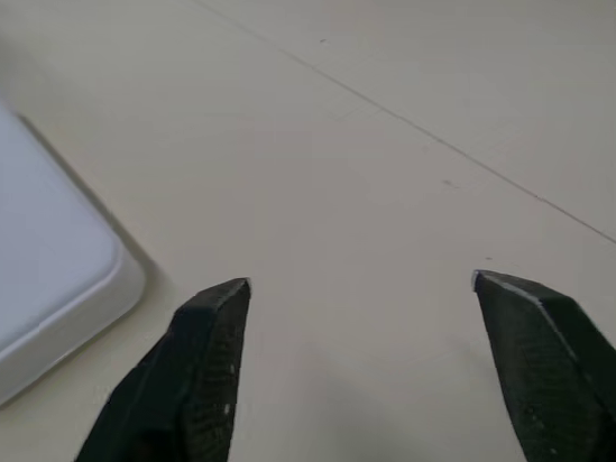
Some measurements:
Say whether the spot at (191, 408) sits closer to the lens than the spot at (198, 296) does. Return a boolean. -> True
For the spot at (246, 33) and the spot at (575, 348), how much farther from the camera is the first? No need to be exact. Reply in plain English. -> Taking the spot at (575, 348) as the reference, the spot at (246, 33) is farther away by 279 mm.
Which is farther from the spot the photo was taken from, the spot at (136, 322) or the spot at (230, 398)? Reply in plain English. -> Out of the spot at (136, 322) and the spot at (230, 398), the one further from the camera is the spot at (136, 322).
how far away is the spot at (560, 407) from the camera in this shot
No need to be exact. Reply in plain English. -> From the lens, the spot at (560, 407) is about 64 mm away.
